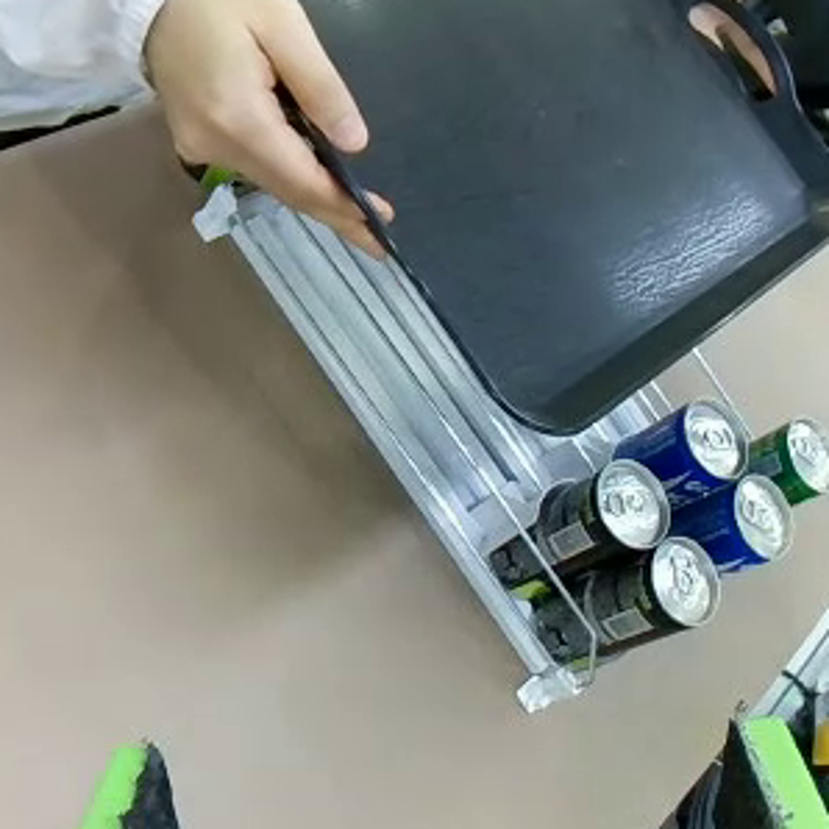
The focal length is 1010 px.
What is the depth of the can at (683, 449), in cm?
58.7
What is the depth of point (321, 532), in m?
0.592
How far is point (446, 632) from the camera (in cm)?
60.8
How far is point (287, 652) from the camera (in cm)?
55.7
